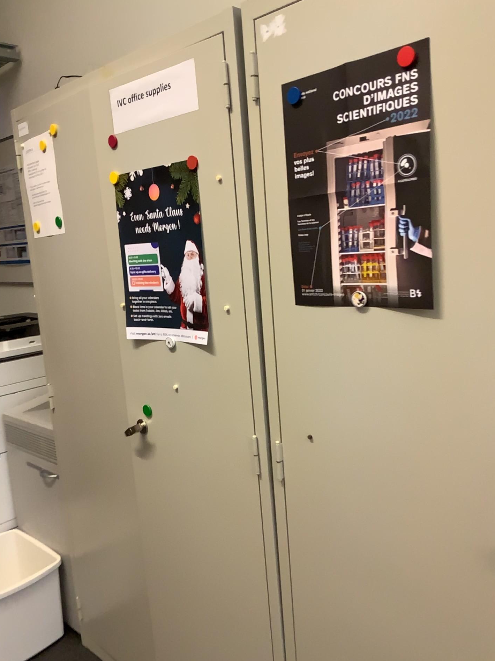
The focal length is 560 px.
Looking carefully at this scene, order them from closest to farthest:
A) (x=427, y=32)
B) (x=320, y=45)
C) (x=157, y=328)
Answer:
1. (x=427, y=32)
2. (x=320, y=45)
3. (x=157, y=328)

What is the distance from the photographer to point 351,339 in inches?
41.0

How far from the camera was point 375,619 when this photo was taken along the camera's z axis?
1.12 m

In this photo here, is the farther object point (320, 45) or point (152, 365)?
point (152, 365)

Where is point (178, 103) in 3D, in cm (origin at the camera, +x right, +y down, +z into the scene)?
(-15, -50, 123)

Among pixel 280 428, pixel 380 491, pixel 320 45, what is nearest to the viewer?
pixel 320 45

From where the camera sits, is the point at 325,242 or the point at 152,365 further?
the point at 152,365

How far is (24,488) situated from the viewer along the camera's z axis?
7.35 feet

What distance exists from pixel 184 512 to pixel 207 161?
0.90m

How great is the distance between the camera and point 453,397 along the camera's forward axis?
3.03 ft

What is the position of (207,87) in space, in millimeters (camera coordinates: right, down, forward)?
(-85, -515, 1173)

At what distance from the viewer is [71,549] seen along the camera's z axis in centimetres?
202

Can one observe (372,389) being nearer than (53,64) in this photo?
Yes

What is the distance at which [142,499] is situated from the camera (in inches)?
63.1

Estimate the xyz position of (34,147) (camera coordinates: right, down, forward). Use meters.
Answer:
(-0.66, -0.56, 1.70)

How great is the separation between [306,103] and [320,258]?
0.28m

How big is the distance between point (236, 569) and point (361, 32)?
1204mm

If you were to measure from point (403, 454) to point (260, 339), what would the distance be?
0.38 metres

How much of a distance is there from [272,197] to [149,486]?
0.90 metres

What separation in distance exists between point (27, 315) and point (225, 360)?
1.73 metres

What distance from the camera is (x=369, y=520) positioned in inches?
42.9

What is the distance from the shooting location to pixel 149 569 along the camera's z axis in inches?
64.6

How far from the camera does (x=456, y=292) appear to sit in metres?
0.89
